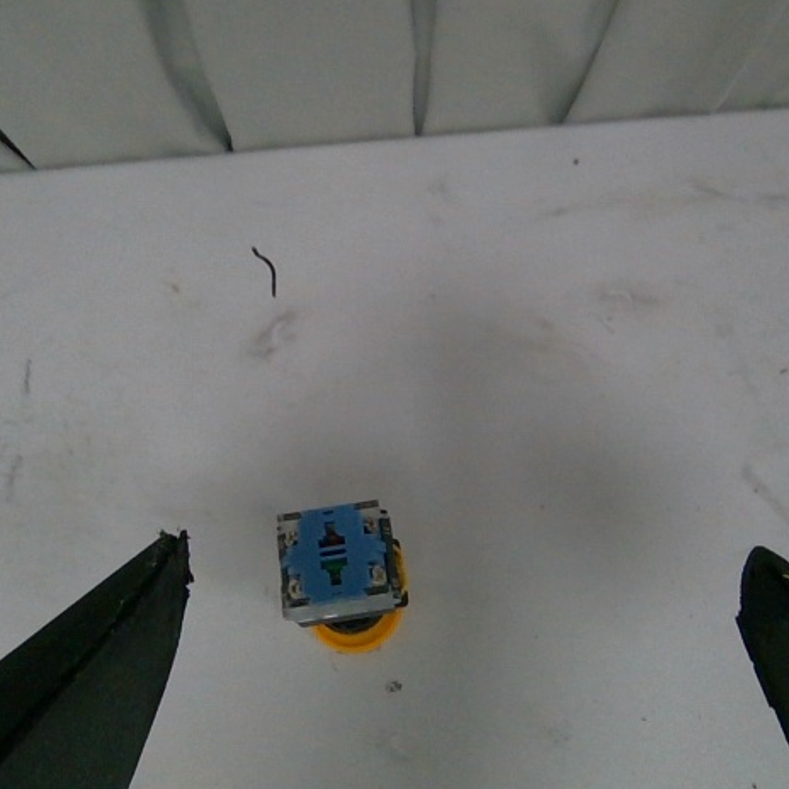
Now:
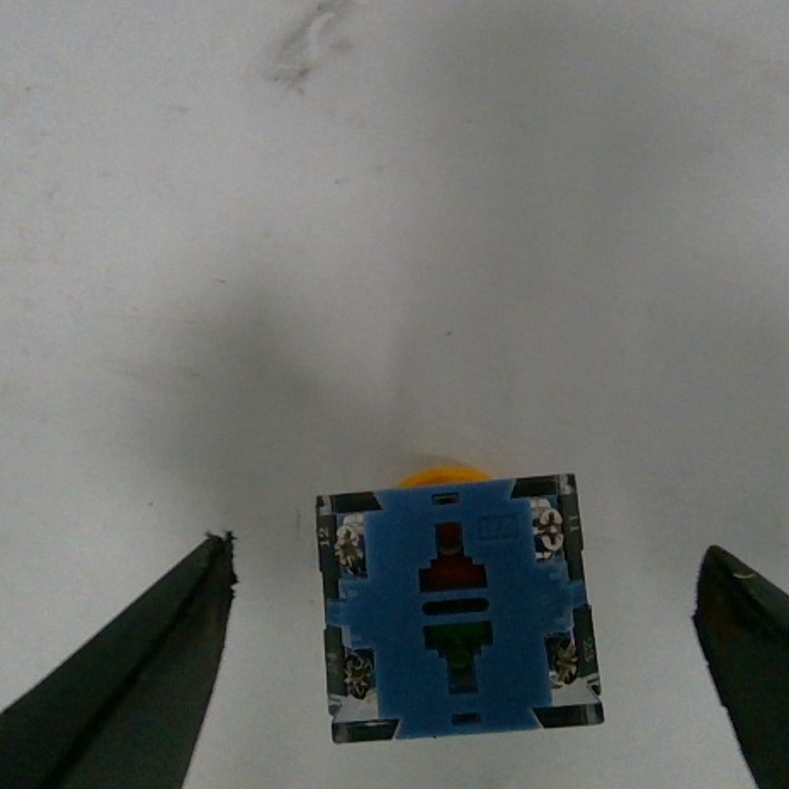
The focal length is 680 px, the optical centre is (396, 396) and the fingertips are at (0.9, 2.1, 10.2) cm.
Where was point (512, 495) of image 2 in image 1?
[354, 509]
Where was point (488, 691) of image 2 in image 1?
[345, 583]
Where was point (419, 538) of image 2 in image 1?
[317, 528]
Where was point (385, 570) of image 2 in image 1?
[304, 541]
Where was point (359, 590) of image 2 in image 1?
[294, 551]
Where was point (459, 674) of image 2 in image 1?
[335, 578]
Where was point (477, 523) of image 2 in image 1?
[341, 520]
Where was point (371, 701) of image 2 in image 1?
[299, 592]
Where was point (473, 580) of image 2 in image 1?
[339, 542]
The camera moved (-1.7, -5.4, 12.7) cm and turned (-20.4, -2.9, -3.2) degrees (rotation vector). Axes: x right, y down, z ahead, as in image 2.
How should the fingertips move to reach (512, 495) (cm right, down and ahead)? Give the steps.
Same point in image 1: (354, 509)
Lens distortion: small
Corrected for the turn = (354, 509) rotated by (20.4, 2.9, 3.2) degrees = (389, 263)
Disparity in y = 263 - 495 = -232 px
Pixels from centre = 263 - 396 = -133 px
Depth = (focal length · move down - pixels from centre · move ahead) / disparity = (680 · (-5.4) - (-133) · 12.7) / (-232) = (-3672 - (-1689.1)) / (-232) = -1982.9 / (-232) = 8.5 cm
Right of the camera = (x - centre x) · depth / focal length = (512 - 396) · 8.5 / 680 = 1.4 cm
Down from the camera = (y - centre y) · depth / focal length = (495 - 396) · 8.5 / 680 = 1.2 cm
Offset = (right, down, depth) - fingertips = (1.4, 1.2, 8.5) - (0.9, 2.1, 10.2) = (0.5, -0.9, -1.7) cm
Between the fingers? maybe
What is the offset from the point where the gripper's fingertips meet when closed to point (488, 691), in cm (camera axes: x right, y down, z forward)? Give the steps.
Same point in image 1: (345, 583)
Lens distortion: small
Corrected for the turn = (345, 583) rotated by (20.4, 2.9, 3.2) degrees = (378, 334)
Disparity in y = 334 - 691 = -357 px
Pixels from centre = 334 - 396 = -62 px
Depth = (focal length · move down - pixels from centre · move ahead) / disparity = (680 · (-5.4) - (-62) · 12.7) / (-357) = (-3672 - (-787.4)) / (-357) = -2884.6 / (-357) = 8.1 cm
Right of the camera = (x - centre x) · depth / focal length = (488 - 396) · 8.1 / 680 = 1.1 cm
Down from the camera = (y - centre y) · depth / focal length = (691 - 396) · 8.1 / 680 = 3.5 cm
Offset = (right, down, depth) - fingertips = (1.1, 3.5, 8.1) - (0.9, 2.1, 10.2) = (0.2, 1.4, -2.1) cm
Between the fingers? maybe
